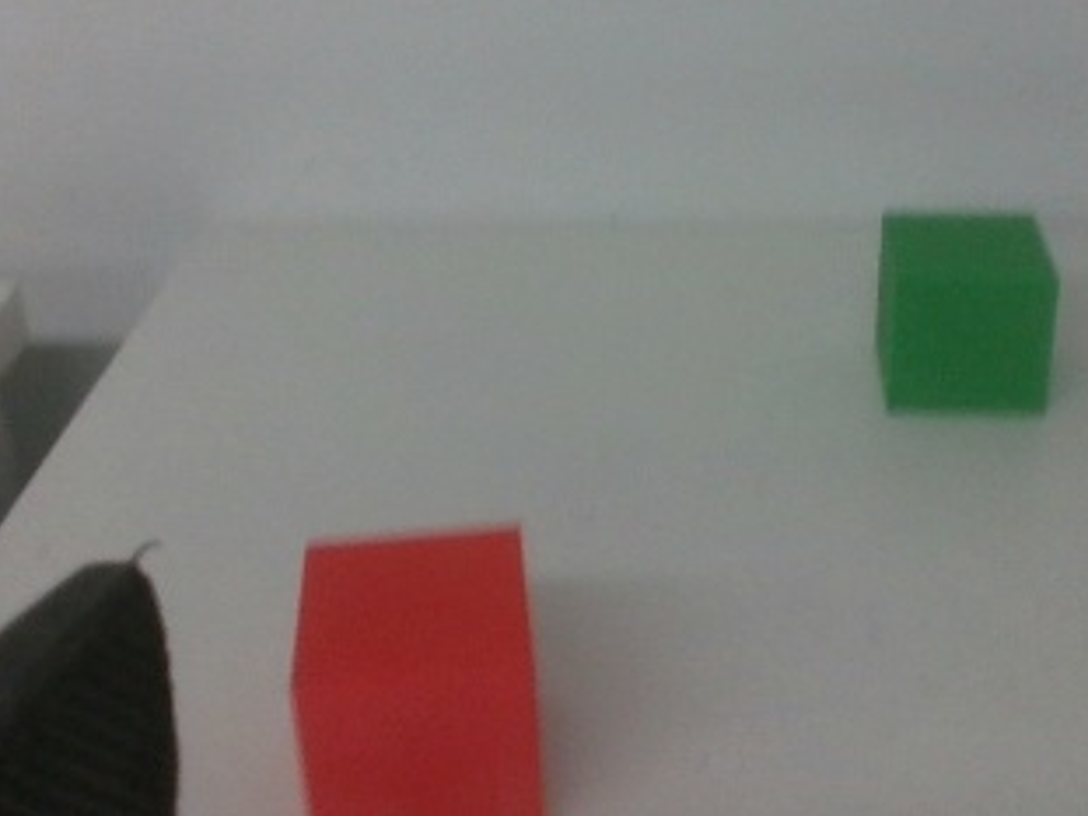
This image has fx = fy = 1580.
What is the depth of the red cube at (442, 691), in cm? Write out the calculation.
Real size: about 4.9 cm
Opposite edges: (294, 704), (535, 683)
Apparent size = sqrt((535 - 294)^2 + (704 - 683)^2) = 242 px
Distance from the camera = focal length * real size / apparent size = 1580 * 4.9 / 242 = 32.0 cm
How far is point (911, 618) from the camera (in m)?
0.42
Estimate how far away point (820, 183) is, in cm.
63.6
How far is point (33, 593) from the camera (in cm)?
43.5
